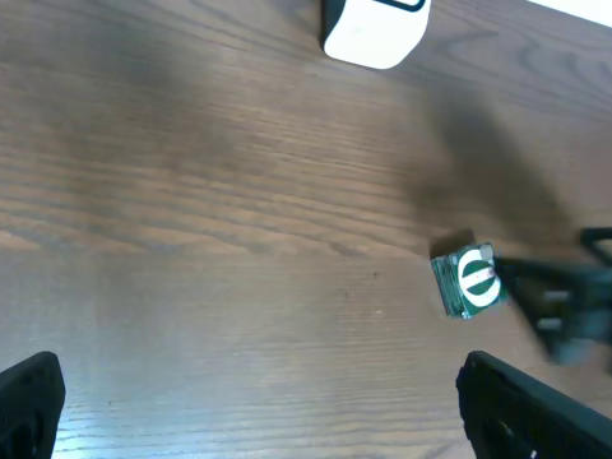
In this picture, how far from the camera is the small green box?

15.9 inches

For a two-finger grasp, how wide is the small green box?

2.4 inches

